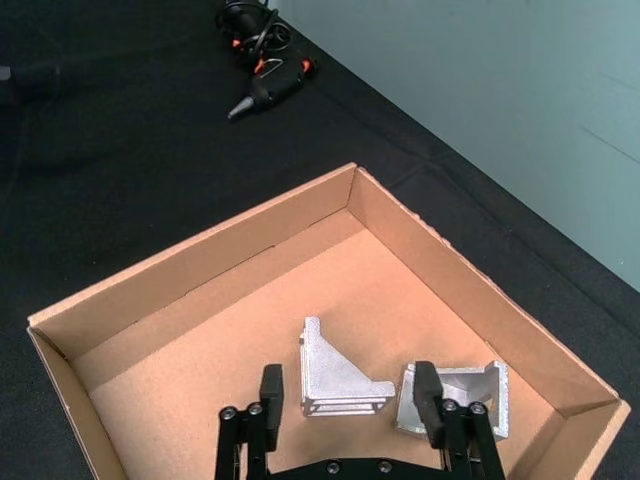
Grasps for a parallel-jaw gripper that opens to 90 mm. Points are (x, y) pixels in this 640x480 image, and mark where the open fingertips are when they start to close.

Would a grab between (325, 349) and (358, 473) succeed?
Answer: No

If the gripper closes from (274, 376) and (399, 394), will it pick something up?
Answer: Yes

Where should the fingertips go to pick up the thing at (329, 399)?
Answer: [[276, 339], [401, 414]]

